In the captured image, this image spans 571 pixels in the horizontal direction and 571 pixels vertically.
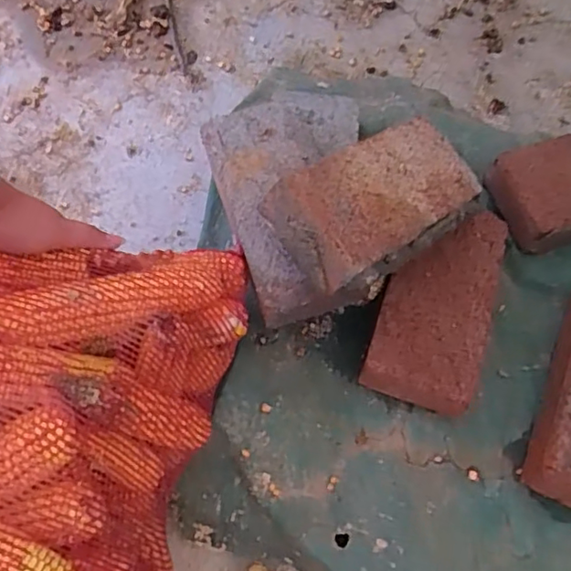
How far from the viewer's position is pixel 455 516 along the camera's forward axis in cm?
59.7

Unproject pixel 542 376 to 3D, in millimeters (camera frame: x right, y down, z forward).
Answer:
(279, 100, 651)

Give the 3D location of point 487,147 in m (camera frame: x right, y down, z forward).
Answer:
(0.251, -0.171, 0.753)

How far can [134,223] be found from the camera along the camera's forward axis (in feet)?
2.68

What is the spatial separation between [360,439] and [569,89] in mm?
639

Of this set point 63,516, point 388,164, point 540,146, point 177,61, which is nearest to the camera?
point 63,516

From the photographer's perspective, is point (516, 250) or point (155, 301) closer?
point (155, 301)

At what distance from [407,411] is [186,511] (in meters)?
0.27

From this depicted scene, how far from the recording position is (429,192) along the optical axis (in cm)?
60.2

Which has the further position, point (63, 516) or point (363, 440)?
point (363, 440)

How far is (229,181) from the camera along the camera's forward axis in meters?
0.61

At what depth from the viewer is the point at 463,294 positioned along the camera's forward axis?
63.2 centimetres

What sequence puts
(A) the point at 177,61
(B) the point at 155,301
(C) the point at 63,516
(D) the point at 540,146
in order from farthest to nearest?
(A) the point at 177,61 > (D) the point at 540,146 > (B) the point at 155,301 > (C) the point at 63,516

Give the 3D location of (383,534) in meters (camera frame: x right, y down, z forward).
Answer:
(0.098, 0.250, 0.585)

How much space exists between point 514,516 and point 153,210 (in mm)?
580

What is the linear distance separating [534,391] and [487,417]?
0.06 meters

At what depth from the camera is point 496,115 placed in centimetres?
89.1

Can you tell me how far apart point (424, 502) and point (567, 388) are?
0.602 ft

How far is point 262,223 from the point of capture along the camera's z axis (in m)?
0.59

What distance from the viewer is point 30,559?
39.8 centimetres

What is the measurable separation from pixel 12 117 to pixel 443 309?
26.64 inches

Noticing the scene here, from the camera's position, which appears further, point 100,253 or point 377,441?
point 377,441

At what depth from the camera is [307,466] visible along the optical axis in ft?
2.01
